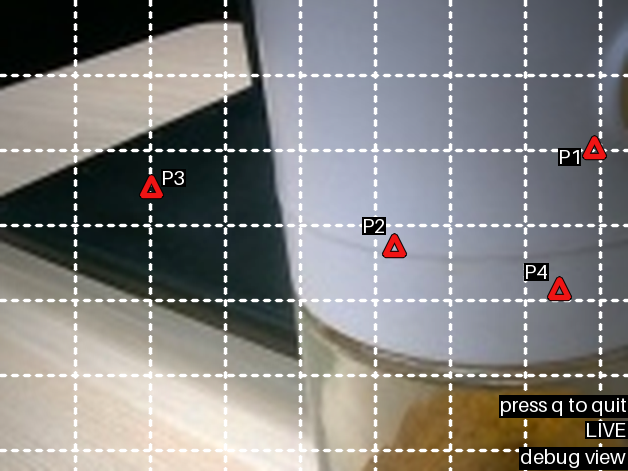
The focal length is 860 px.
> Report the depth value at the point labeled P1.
9.9 cm.
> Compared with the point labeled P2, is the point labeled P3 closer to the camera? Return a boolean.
False
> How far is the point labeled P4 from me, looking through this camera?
10.6 cm.
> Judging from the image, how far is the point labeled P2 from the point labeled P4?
2.1 cm.
